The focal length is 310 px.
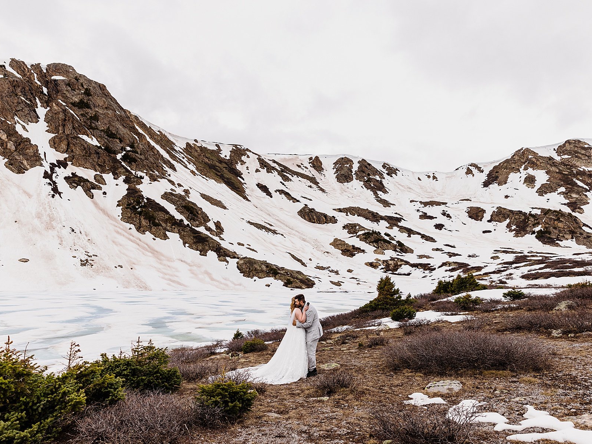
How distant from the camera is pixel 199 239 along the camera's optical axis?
49.2 m

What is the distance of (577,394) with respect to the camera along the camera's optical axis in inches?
164

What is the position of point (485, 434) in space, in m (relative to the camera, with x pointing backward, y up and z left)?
(-3.35, -2.38, -2.13)

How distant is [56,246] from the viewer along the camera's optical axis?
38073mm

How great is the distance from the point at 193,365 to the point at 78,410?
4300 millimetres

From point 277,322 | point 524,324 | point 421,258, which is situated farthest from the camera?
point 421,258

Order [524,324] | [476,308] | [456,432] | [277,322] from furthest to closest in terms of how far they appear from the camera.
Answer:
1. [277,322]
2. [476,308]
3. [524,324]
4. [456,432]

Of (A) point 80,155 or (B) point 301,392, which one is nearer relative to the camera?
(B) point 301,392

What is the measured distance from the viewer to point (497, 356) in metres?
5.76

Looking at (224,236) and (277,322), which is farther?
(224,236)

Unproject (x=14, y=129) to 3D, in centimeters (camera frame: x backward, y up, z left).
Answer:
(-5024, 1460, 4456)

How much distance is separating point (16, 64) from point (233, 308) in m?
70.8

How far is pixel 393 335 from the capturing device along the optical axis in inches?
412

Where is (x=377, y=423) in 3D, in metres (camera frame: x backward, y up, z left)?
(-3.99, -2.66, -1.08)

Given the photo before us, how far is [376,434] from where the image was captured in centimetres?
361

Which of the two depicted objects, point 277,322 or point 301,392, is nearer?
point 301,392

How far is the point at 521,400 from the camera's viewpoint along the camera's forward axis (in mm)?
4255

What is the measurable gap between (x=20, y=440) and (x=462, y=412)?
4.93m

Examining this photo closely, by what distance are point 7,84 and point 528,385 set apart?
77.8 m

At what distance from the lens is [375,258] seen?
69.7 meters

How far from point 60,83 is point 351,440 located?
83.7m

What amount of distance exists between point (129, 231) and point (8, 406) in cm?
4748

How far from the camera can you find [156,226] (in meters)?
48.4
